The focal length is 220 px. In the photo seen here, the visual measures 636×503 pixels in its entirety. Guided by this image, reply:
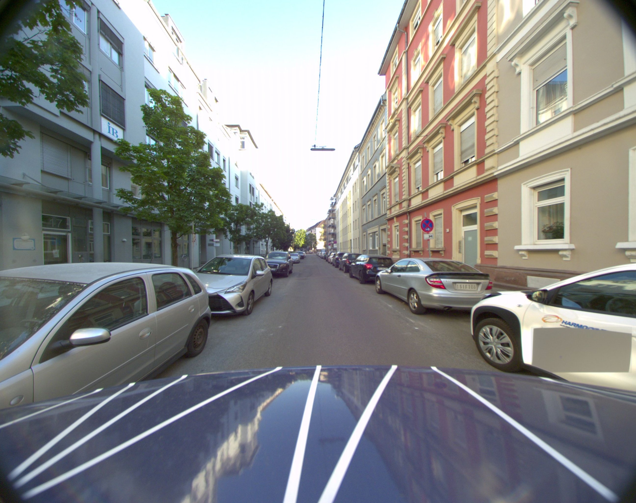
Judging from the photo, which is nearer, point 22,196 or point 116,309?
point 116,309

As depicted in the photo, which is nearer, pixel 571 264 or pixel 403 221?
pixel 571 264

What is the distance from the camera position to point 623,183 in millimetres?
4842

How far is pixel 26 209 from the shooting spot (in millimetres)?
7772

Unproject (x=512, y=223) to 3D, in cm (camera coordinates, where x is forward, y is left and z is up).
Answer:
(752, -650, 102)

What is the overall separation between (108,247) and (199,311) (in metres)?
12.7

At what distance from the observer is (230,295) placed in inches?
207

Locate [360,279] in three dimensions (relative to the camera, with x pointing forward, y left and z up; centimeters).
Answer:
(1099, -201, -124)

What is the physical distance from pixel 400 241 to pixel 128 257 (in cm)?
1698

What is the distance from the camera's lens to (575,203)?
5.71m

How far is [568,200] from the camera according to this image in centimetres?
587

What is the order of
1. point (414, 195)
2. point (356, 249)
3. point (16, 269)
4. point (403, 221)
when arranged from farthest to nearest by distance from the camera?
point (356, 249)
point (403, 221)
point (414, 195)
point (16, 269)

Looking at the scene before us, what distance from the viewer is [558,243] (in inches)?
254

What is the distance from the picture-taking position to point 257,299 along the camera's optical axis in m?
6.42

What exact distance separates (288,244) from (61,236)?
1412 inches

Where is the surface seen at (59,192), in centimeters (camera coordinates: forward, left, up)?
(895, 1040, 247)

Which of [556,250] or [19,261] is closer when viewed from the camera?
[556,250]

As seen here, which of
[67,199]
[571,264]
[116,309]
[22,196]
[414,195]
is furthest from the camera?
[414,195]

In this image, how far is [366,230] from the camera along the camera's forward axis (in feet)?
89.6

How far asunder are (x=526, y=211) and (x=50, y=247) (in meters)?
19.2

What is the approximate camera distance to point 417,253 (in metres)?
14.4

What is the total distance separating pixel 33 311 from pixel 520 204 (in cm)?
1056

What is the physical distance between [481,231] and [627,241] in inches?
163
